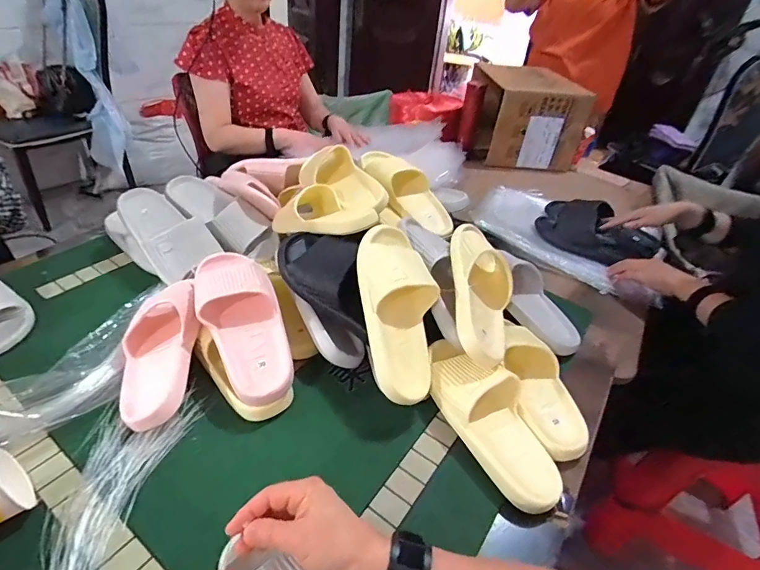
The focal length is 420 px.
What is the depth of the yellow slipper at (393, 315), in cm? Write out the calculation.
Edge pixels: (386, 224), (417, 403)
Real span across the view: about 25.8 cm
Apparent span = sqrt((417 - 386)^2 + (403 - 224)^2) = 182 px
Depth = focal length * real span / apparent span = 420 * 25.8 / 182 = 59.5 cm
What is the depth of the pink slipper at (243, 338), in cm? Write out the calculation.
Edge pixels: (211, 255), (281, 398)
Real span across the view: about 22.4 cm
Apparent span = sqrt((281 - 211)^2 + (398 - 255)^2) = 159 px
Depth = focal length * real span / apparent span = 420 * 22.4 / 159 = 59.2 cm
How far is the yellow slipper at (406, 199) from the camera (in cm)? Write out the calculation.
Edge pixels: (379, 151), (440, 236)
Real span across the view: about 21.7 cm
Apparent span = sqrt((440 - 379)^2 + (236 - 151)^2) = 105 px
Depth = focal length * real span / apparent span = 420 * 21.7 / 105 = 86.8 cm
